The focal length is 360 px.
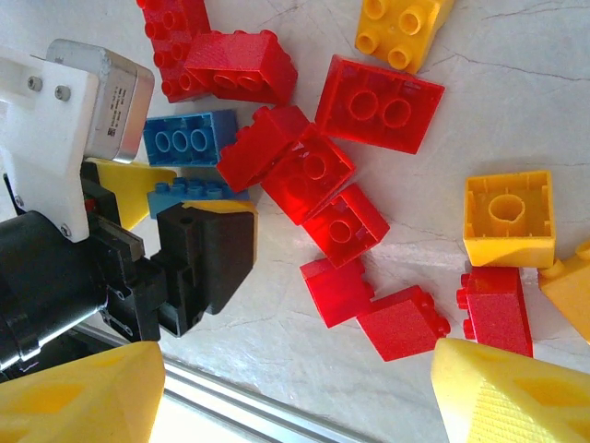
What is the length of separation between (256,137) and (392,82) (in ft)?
0.228

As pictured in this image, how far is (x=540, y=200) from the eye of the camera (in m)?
0.147

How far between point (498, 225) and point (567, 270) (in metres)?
0.036

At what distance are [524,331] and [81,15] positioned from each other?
33.8 cm

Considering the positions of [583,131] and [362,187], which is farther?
[362,187]

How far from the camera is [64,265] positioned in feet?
0.497

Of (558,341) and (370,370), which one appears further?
(370,370)

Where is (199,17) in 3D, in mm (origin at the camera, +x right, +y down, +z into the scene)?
(-51, -115, 203)

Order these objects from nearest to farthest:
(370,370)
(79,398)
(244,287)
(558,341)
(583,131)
(79,398) < (583,131) < (558,341) < (370,370) < (244,287)

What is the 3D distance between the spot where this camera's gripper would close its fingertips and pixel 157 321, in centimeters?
10.3

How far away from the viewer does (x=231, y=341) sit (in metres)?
0.304

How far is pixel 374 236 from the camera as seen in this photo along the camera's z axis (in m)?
0.177

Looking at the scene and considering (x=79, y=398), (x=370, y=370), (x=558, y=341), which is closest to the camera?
(x=79, y=398)

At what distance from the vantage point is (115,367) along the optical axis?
0.245 feet

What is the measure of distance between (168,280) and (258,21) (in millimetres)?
144

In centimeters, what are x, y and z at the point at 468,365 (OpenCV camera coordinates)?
(3.7, 3.0, 7.5)

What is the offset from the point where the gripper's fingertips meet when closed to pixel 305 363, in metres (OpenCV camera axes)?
(0.010, 0.069, 0.176)

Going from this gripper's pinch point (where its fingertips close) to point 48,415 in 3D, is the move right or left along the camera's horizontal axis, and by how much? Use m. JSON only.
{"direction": "left", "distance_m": 0.042}

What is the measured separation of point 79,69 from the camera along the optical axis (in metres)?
0.132

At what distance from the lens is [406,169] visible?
0.182 m

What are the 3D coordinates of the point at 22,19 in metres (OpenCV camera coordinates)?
(-0.222, -0.168, 0.298)

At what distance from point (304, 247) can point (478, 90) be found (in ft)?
0.421

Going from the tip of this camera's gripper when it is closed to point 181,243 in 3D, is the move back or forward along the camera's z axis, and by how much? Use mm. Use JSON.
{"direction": "forward", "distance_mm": 72}

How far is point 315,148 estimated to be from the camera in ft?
0.591

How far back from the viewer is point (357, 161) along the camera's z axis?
7.63 inches

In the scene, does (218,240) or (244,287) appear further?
(244,287)
